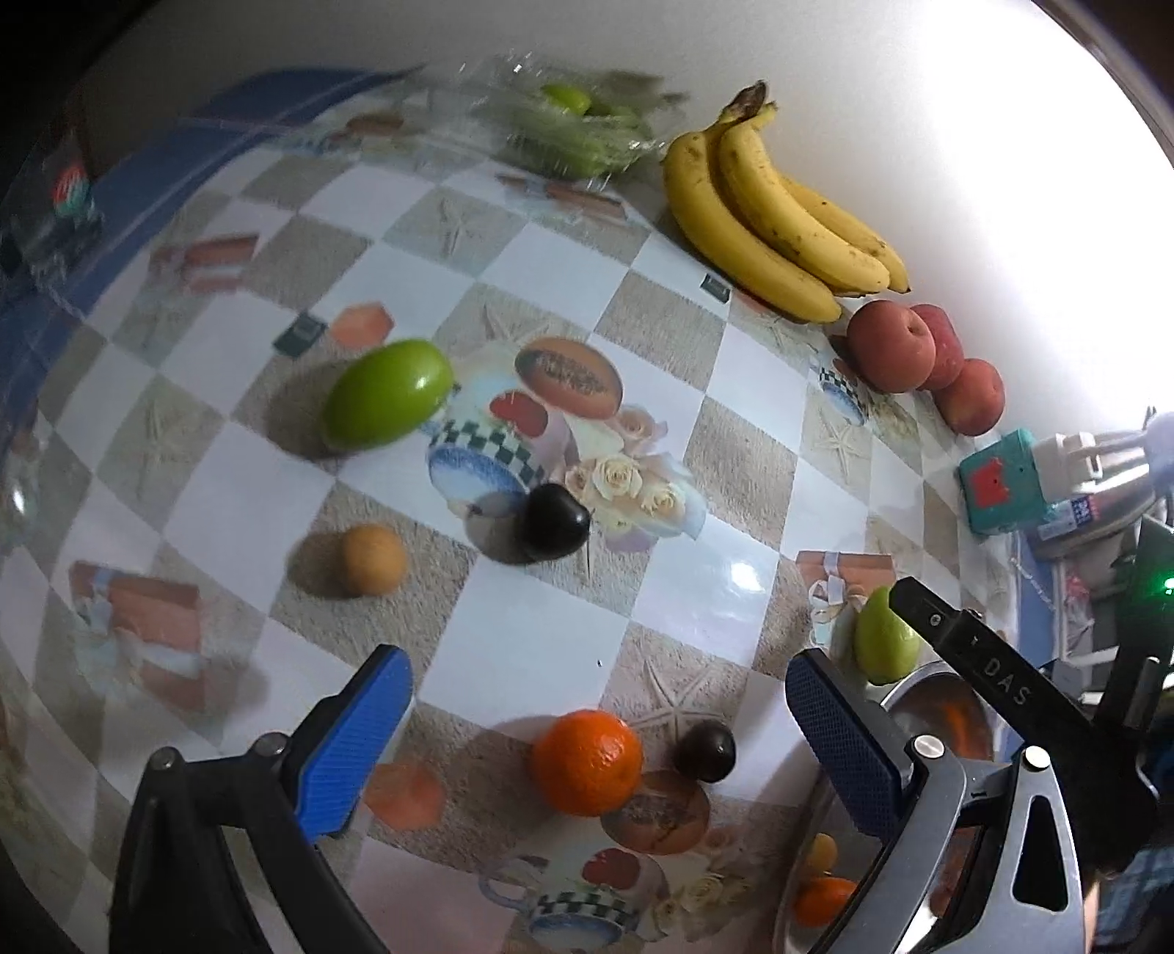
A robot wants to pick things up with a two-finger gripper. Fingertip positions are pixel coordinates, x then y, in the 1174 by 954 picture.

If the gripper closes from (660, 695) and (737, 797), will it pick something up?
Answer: Yes

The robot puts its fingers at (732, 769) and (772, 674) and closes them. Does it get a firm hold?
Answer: No

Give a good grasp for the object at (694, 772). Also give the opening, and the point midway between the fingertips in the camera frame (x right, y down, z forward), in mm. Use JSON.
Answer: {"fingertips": [[679, 798], [721, 696]], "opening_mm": 49, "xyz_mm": [46, 100, 173]}

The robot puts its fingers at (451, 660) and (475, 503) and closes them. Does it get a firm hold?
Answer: No

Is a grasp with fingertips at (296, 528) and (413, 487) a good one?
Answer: No

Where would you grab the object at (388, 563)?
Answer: [[321, 558], [434, 569]]

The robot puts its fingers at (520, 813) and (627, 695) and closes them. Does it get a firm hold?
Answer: Yes

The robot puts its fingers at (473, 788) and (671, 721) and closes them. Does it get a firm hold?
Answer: Yes

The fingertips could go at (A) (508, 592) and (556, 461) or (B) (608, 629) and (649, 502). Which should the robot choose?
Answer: A

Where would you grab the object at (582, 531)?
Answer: [[500, 488], [593, 572]]

